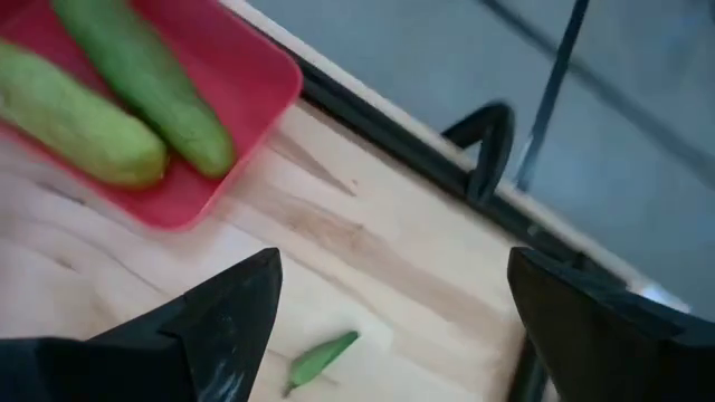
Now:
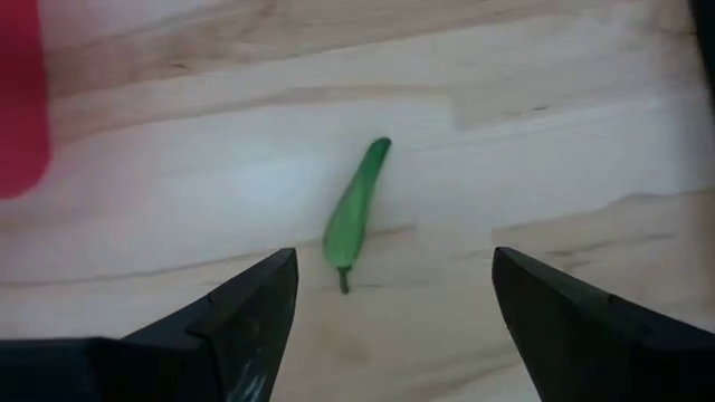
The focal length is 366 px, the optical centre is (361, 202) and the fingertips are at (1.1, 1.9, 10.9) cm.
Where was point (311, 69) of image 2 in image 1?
[348, 274]
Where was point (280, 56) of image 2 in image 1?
[340, 257]
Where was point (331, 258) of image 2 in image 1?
[294, 375]
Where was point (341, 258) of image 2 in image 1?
[299, 377]
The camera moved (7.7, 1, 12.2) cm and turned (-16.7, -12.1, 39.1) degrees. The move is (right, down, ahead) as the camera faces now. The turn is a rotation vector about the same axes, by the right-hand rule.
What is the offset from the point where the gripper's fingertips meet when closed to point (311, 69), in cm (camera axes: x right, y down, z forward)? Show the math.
Same point in image 1: (348, 274)
Lens distortion: small
Corrected for the turn = (348, 274) rotated by (16.7, 12.1, -39.1) degrees = (434, 140)
Parallax in x = 434 - 311 = 123 px
Pixels from centre = 434 - 361 = 73 px
Depth = (focal length * move right - pixels from centre * move ahead) / parallax = (366 * 7.7 - 73 * 12.2) / 123 = (2818.2 - 890.6) / 123 = 1927.6 / 123 = 15.7 cm
Right of the camera = (x - centre x) * depth / focal length = (311 - 361) * 15.7 / 366 = -2.1 cm
Down from the camera = (y - centre y) * depth / focal length = (69 - 202) * 15.7 / 366 = -5.7 cm
Offset = (right, down, depth) - fingertips = (-2.1, -5.7, 15.7) - (1.1, 1.9, 10.9) = (-3.2, -7.6, 4.8) cm
Would closing now pinch that exact spot? no
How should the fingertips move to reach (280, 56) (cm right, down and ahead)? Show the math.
Same point in image 1: (340, 257)
Lens distortion: small
Corrected for the turn = (340, 257) rotated by (16.7, 12.1, -39.1) degrees = (417, 132)
Parallax in x = 417 - 280 = 137 px
Pixels from centre = 417 - 361 = 56 px
Depth = (focal length * move right - pixels from centre * move ahead) / parallax = (366 * 7.7 - 56 * 12.2) / 137 = (2818.2 - 683.2) / 137 = 2135 / 137 = 15.6 cm
Right of the camera = (x - centre x) * depth / focal length = (280 - 361) * 15.6 / 366 = -3.5 cm
Down from the camera = (y - centre y) * depth / focal length = (56 - 202) * 15.6 / 366 = -6.2 cm
Offset = (right, down, depth) - fingertips = (-3.5, -6.2, 15.6) - (1.1, 1.9, 10.9) = (-4.6, -8.1, 4.7) cm
Would closing now pinch that exact spot? no
